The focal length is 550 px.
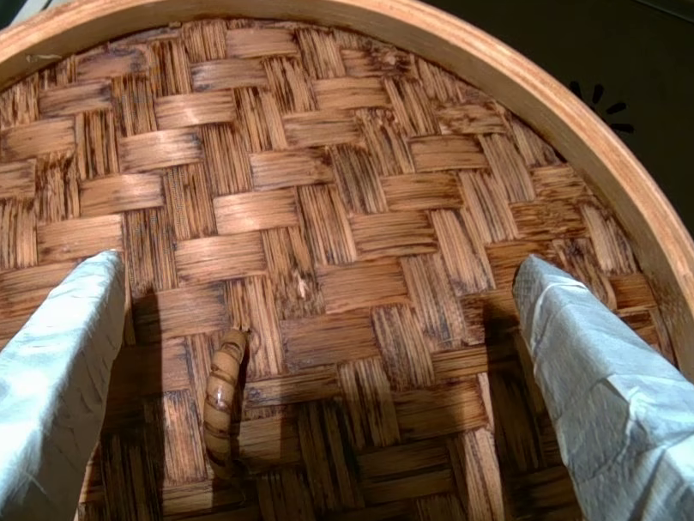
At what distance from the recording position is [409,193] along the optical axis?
173 mm

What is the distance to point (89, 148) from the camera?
16.5 centimetres

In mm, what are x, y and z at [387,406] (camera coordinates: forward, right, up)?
(148, 10, -39)

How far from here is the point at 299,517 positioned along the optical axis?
0.452 feet

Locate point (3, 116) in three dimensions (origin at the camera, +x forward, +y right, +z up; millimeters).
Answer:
(168, -112, 47)

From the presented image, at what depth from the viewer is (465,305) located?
163 mm

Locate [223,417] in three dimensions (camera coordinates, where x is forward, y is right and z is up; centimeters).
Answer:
(13.5, -3.1, -3.9)

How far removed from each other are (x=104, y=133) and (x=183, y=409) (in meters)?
0.09

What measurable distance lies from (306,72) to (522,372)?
0.12m

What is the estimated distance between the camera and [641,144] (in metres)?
0.52

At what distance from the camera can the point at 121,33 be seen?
0.603 ft

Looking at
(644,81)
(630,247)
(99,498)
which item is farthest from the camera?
(644,81)

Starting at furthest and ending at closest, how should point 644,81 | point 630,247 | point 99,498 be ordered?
point 644,81 → point 630,247 → point 99,498

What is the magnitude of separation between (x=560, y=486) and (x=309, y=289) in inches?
3.33

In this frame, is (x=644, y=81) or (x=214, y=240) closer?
(x=214, y=240)

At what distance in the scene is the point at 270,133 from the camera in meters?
0.17

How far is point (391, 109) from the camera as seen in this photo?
0.611ft

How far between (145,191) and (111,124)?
0.03 m

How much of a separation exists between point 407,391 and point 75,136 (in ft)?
0.42

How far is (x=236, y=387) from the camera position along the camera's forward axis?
0.14 meters

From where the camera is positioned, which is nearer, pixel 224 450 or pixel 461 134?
pixel 224 450

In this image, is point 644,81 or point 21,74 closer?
point 21,74

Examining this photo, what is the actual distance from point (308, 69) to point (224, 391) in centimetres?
11.2
